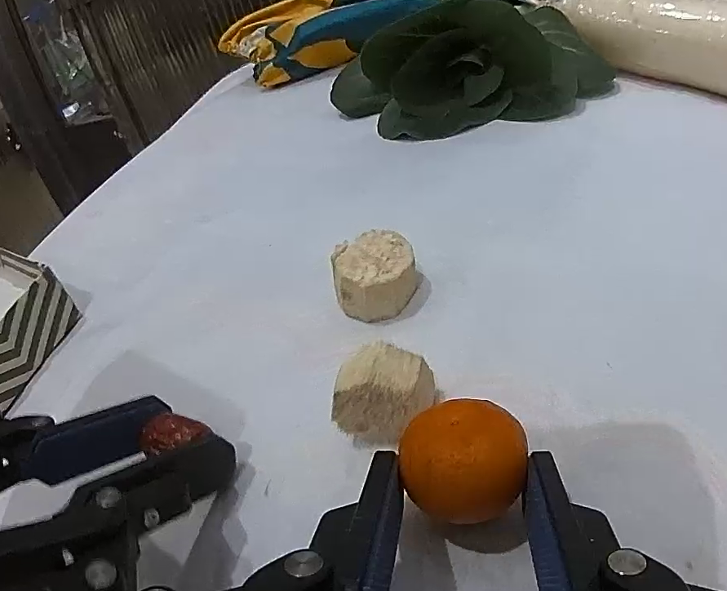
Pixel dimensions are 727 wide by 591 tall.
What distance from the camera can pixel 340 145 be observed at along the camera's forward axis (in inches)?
11.97

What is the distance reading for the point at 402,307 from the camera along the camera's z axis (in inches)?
7.27

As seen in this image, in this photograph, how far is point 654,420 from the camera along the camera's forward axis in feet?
0.410

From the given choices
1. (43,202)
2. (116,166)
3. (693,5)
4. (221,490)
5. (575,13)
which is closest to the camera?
(221,490)

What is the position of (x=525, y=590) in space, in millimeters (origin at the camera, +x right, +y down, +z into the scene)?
(38, 73, 104)

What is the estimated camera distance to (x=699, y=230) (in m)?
0.173

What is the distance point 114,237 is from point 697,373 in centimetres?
33.9

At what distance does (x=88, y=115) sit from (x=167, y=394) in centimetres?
181.5

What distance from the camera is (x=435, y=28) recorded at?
0.846ft

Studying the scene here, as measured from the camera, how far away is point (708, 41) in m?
0.226

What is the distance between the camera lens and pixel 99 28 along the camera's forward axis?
920 millimetres

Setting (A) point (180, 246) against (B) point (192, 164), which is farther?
(B) point (192, 164)

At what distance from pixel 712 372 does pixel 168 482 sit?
0.541 ft

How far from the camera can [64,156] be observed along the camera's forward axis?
66.83 inches

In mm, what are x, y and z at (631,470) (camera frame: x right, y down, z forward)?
(72, 47, 117)

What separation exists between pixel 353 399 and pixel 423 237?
0.320ft

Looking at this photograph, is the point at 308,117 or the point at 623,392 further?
the point at 308,117

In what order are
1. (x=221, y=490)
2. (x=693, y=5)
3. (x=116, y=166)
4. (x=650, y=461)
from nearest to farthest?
1. (x=650, y=461)
2. (x=221, y=490)
3. (x=693, y=5)
4. (x=116, y=166)

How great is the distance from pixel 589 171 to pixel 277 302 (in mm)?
157

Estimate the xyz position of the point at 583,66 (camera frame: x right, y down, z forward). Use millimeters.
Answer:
(127, -143, 264)

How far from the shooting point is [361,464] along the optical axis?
14.5 cm

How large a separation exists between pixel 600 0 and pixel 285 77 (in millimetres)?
280

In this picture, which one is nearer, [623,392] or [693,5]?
[623,392]
